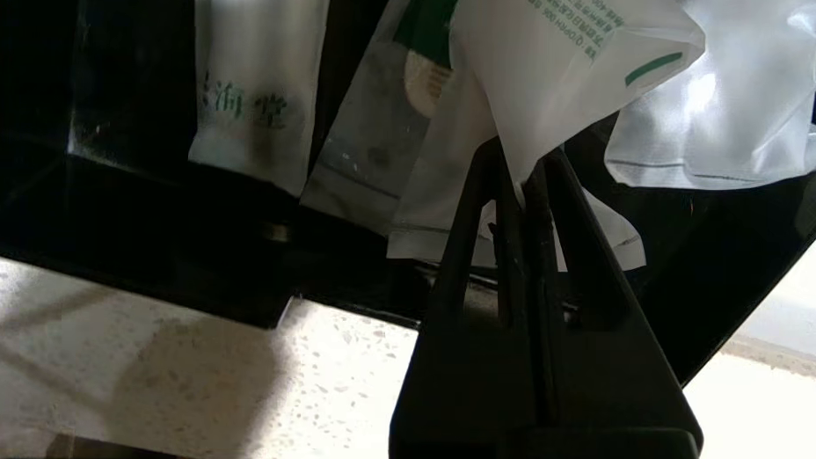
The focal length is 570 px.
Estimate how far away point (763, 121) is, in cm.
14.0
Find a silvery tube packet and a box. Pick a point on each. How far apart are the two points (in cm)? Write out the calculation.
Silvery tube packet: at (258, 25), depth ≈ 13.8 cm
Box: at (20, 78), depth ≈ 13.6 cm
Offset in the image plane ≈ 5.9 cm
Depth offset = 13.8 − 13.6 = 0.2 cm
Straight-line distance = √(offset in the image plane² + depth offset²) = √(5.9² + 0.2²) = 5.9 cm
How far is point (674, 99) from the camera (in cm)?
15.0
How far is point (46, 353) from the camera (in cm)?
21.5
